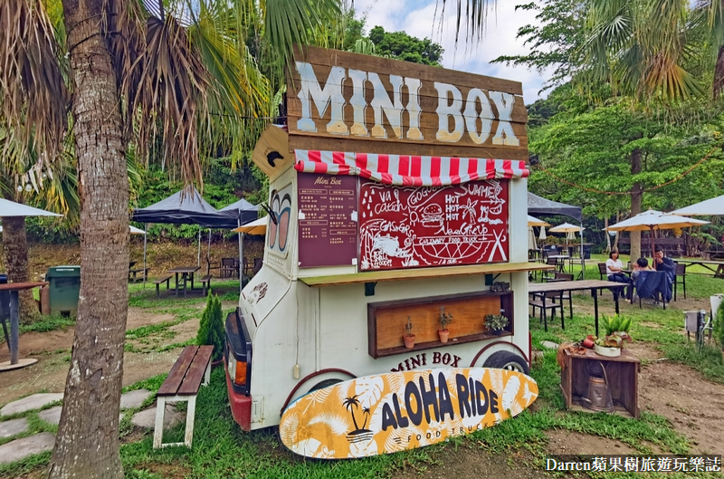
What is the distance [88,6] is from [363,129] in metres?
2.18

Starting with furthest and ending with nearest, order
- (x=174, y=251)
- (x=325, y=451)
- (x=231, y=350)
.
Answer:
1. (x=174, y=251)
2. (x=231, y=350)
3. (x=325, y=451)

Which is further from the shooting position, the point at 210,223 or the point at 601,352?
the point at 210,223

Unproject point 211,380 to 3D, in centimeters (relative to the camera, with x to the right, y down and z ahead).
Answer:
(-186, 174, 424)

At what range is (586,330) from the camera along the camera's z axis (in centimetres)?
641

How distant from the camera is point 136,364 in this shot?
5.02 metres

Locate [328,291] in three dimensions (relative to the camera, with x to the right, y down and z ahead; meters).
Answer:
(-0.30, 0.47, 3.14)

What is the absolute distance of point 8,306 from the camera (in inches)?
231

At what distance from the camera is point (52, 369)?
4.84m

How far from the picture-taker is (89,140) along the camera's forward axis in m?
2.26

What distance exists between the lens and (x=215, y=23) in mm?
3201

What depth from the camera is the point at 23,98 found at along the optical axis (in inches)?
104

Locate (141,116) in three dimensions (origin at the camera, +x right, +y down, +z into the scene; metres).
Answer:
(-1.72, -0.96, 2.68)

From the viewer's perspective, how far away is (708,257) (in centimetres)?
1780

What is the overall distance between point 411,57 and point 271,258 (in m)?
17.4

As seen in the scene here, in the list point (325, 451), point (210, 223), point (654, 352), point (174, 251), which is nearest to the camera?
point (325, 451)

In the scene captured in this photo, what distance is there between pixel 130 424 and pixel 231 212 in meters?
8.48

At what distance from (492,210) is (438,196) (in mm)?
689

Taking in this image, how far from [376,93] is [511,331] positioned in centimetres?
292

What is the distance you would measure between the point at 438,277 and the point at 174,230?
14.7 metres

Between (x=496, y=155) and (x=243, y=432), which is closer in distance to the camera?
(x=243, y=432)

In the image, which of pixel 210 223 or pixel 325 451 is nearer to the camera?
pixel 325 451

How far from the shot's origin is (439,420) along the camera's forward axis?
3.13 meters
